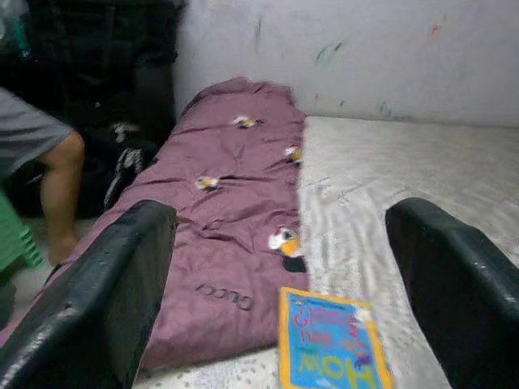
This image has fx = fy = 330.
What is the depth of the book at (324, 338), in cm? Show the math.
Physical span ≈ 15.1 cm
Edge pixels: (280, 338), (379, 338)
Span in the image = 379 - 280 = 99 px
Distance from the camera = focal length * physical span / span in the image = 330 * 15.1 / 99 = 50.3 cm
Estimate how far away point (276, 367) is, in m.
0.457
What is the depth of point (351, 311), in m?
0.532
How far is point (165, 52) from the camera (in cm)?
117.1
